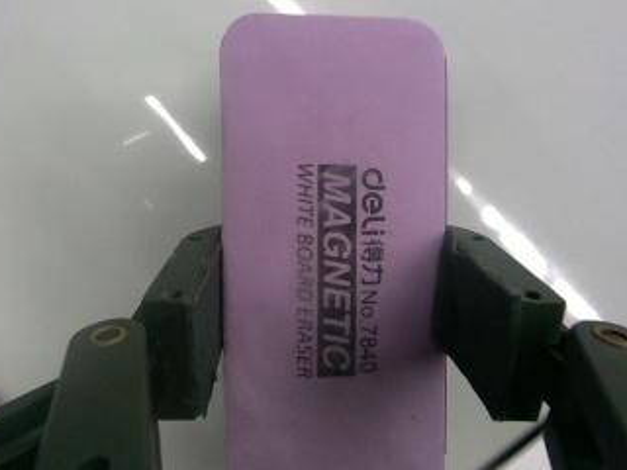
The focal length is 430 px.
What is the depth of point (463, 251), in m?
0.082
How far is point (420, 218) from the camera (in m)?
0.086
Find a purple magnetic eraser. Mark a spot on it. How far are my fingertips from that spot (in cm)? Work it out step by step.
Where the fingertips would meet: at (326, 259), depth ≈ 11.2 cm
Purple magnetic eraser: at (336, 81), depth ≈ 8.3 cm
Ahead = object depth - fingertip depth = 8.3 - 11.2 = -2.9 cm
Right of the fingertips ≈ 0.0 cm
Down from the fingertips ≈ -3.7 cm
Distance = √(ahead² + right² + down²) = √((-2.9)² + 0.0² + (-3.7)²) = 4.7 cm
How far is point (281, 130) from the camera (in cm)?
8.3
